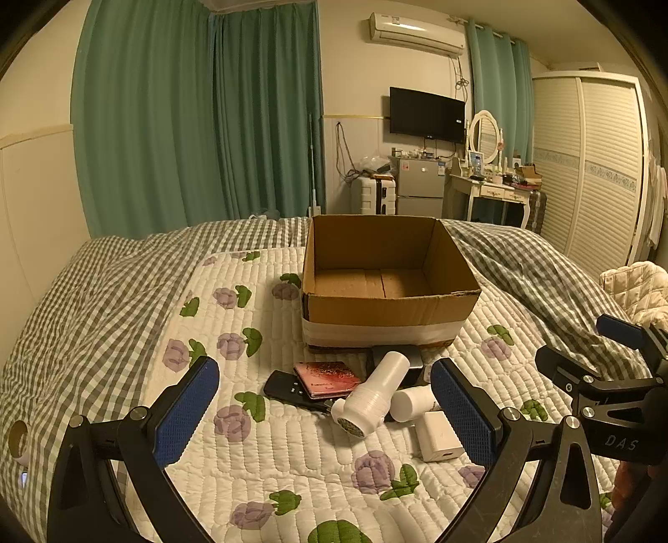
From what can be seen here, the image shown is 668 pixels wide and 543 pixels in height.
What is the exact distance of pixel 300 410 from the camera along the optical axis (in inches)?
10.15

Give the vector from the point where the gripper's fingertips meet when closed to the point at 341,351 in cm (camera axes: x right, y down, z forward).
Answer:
(2.4, 5.5, 21.6)

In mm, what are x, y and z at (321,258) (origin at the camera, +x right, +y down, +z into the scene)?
(-5, -50, 458)

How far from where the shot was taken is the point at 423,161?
66.94 inches

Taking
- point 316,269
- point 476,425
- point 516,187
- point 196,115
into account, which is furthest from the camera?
point 516,187

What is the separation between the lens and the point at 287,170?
2120 mm

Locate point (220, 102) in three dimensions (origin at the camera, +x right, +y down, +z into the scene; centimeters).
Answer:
(-90.7, -159.9, 168.7)

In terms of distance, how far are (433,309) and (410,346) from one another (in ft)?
0.219

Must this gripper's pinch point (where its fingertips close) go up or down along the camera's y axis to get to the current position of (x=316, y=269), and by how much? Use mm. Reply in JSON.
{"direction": "up", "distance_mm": 65}

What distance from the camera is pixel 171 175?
3.993 feet

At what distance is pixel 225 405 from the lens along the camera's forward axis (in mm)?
249

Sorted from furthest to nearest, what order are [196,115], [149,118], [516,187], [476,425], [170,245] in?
[516,187] > [196,115] > [149,118] > [170,245] > [476,425]

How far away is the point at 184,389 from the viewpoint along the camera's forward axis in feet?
0.249

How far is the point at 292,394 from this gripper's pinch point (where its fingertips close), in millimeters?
168

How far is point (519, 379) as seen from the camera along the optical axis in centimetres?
25.7

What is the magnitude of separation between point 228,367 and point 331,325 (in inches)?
5.57

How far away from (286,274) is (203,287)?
153mm

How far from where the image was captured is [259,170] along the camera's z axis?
6.908 ft

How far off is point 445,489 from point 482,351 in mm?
213

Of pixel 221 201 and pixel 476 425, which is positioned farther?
pixel 221 201

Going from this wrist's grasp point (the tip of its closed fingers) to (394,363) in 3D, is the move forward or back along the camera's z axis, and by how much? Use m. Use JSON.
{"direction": "forward", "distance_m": 0.133}

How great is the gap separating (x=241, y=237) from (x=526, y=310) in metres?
0.614

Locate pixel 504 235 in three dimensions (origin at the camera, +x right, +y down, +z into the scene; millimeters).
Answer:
(412, -116, 477)

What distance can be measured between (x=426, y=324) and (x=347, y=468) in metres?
0.191

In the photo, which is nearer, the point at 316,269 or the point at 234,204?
the point at 316,269

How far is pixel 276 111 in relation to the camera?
5.978ft

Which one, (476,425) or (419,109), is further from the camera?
(419,109)
